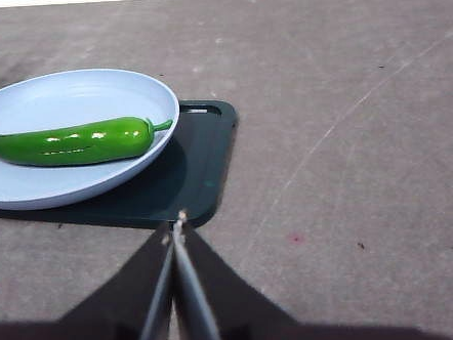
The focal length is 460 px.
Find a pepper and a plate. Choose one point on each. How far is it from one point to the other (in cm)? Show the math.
Pepper: pixel (117, 138), depth: about 34.5 cm
Plate: pixel (65, 99), depth: about 44.5 cm
Gap across the image: about 7.4 cm
Depth gap = 44.5 - 34.5 = 10.0 cm
Distance = sqrt(gap across the image^2 + depth gap^2) = sqrt(7.4^2 + 10.0^2) = 12.4 cm
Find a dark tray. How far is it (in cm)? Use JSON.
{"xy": [184, 177], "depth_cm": 34.3}
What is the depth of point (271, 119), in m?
0.401
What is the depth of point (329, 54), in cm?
49.4
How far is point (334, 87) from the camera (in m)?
0.434
